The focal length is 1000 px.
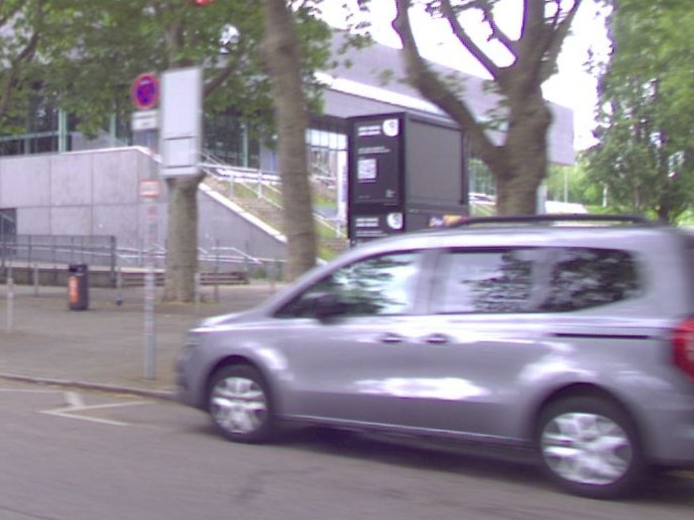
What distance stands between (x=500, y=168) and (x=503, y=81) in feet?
5.01

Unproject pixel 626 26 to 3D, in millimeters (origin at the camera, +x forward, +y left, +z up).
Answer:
(17580, -4333, 3670)

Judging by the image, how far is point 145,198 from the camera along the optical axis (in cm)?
4558

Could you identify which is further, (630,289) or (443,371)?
(443,371)

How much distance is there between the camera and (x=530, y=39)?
18.2m

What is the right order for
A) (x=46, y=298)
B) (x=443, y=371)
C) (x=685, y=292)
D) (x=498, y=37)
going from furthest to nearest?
(x=46, y=298) > (x=498, y=37) > (x=443, y=371) > (x=685, y=292)

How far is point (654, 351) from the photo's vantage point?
6.98 meters

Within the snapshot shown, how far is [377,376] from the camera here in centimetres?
777

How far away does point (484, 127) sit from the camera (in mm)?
18031

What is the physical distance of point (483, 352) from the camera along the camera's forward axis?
7.43 metres

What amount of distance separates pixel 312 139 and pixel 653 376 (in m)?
6.14

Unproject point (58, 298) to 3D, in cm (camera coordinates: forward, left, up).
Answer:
(2553, 750, -104)

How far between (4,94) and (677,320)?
82.0 ft

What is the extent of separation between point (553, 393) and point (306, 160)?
546 centimetres

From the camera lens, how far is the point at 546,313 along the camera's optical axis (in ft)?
23.9

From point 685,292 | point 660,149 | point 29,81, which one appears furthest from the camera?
point 660,149

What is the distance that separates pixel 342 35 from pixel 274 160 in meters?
16.8

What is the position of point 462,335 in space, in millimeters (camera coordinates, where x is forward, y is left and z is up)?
(7487, -769, -512)

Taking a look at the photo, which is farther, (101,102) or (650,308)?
(101,102)

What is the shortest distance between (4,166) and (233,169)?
41927 mm

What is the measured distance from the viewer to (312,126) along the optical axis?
12.2m

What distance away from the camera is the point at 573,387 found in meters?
7.33

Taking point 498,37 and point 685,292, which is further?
point 498,37
